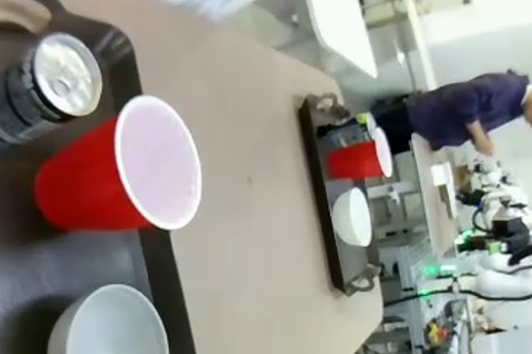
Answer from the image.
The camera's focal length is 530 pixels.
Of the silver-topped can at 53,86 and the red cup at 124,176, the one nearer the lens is the silver-topped can.
